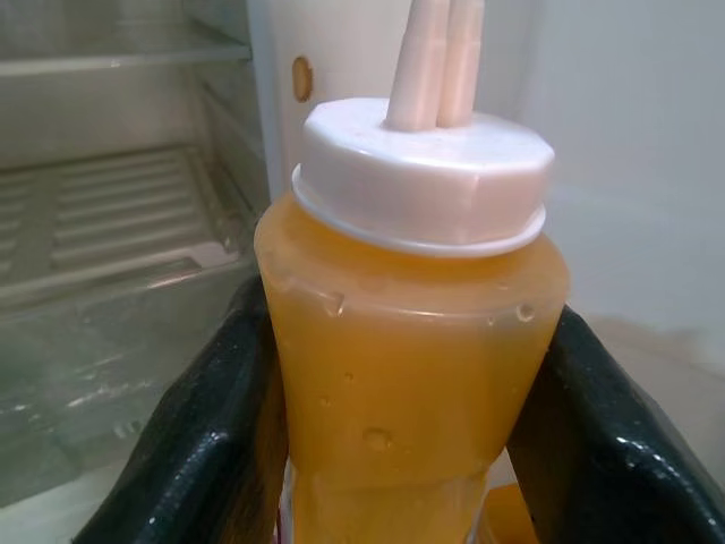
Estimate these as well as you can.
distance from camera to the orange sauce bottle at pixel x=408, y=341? Approx. 0.056 meters.
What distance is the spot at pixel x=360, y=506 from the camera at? Approx. 0.077 meters.
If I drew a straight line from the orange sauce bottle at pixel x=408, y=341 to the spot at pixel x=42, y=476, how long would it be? Approx. 0.545 meters.
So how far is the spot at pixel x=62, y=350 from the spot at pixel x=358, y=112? Approx. 0.427 meters.
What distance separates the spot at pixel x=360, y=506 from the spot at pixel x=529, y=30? Approx. 0.152 meters.
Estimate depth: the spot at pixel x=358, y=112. Approx. 0.067 meters.
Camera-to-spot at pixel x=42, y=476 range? Approx. 0.446 meters.
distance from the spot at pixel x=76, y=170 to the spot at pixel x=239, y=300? Approx. 0.475 meters.
